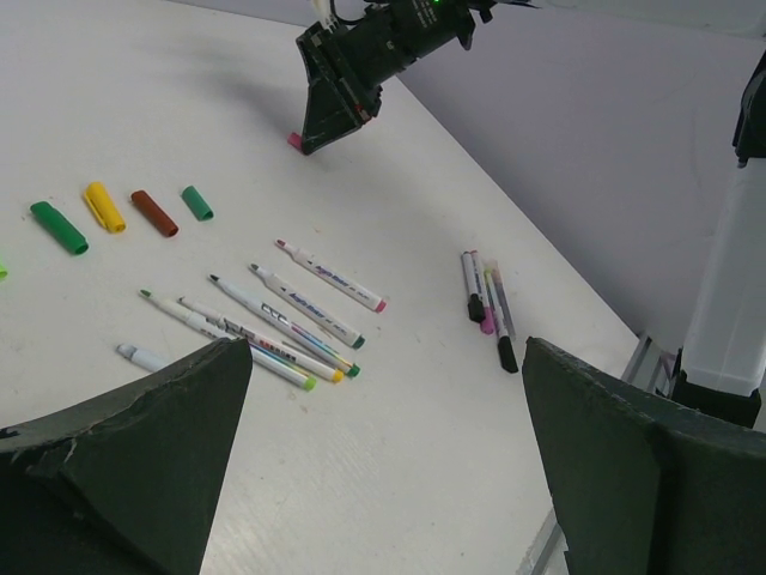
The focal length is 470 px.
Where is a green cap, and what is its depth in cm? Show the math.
Location: (49, 216)
Edges: (36, 203), (84, 252)
Apparent size = √((84 − 36)² + (252 − 203)²) = 69 px
Physical size ≈ 4.4 cm
Distance from the camera = focal length × physical size ÷ apparent size = 470 × 4.4 ÷ 69 = 30.0 cm
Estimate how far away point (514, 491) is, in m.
0.391
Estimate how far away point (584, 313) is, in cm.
65.6
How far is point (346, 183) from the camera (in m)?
0.536
